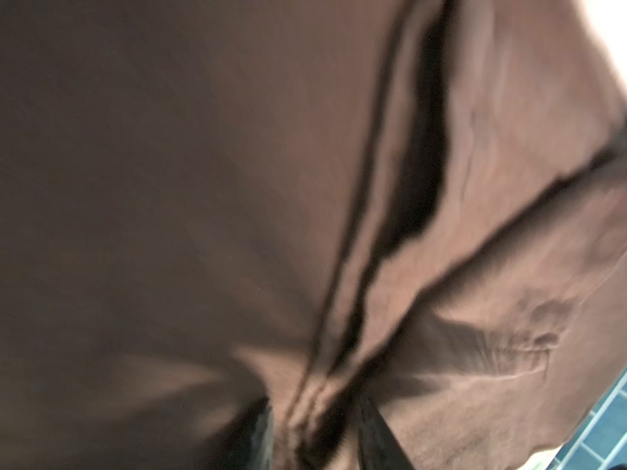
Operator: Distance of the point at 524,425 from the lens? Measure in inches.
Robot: 8.1 in.
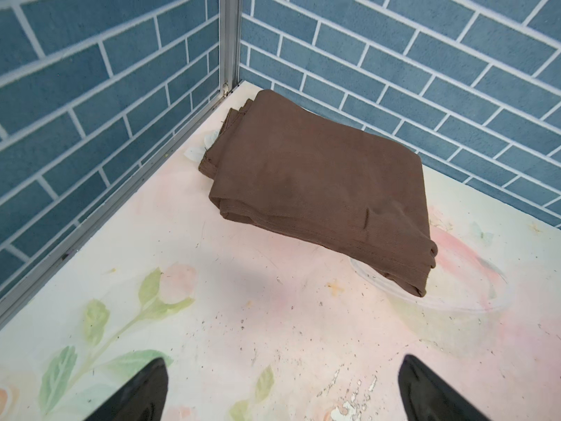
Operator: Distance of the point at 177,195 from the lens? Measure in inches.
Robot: 12.8 in.
